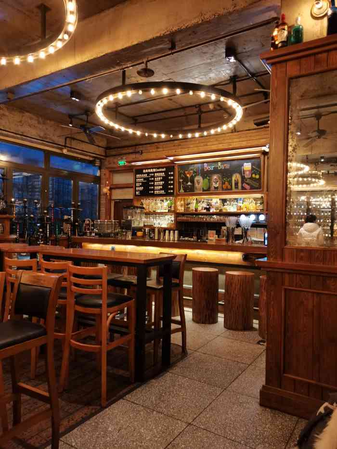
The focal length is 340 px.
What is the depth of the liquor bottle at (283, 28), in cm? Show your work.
Edges: (283, 13), (282, 47)
True size ≈ 26.1 cm
Size in the image = √((283 - 282)² + (47 - 13)²) = 34 px
Depth = focal length · true size / size in the image = 340 · 26.1 / 34 = 261.0 cm
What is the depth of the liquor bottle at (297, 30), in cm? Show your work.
Edges: (297, 17), (297, 43)
True size ≈ 19.5 cm
Size in the image = 43 - 17 = 26 px
Depth = focal length · true size / size in the image = 340 · 19.5 / 26 = 255.0 cm
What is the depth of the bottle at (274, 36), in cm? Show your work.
Edges: (276, 20), (276, 49)
True size ≈ 22.0 cm
Size in the image = 49 - 20 = 29 px
Depth = focal length · true size / size in the image = 340 · 22.0 / 29 = 257.9 cm
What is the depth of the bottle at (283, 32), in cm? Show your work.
Edges: (283, 13), (282, 47)
True size ≈ 26.1 cm
Size in the image = √((283 - 282)² + (47 - 13)²) = 34 px
Depth = focal length · true size / size in the image = 340 · 26.1 / 34 = 261.0 cm
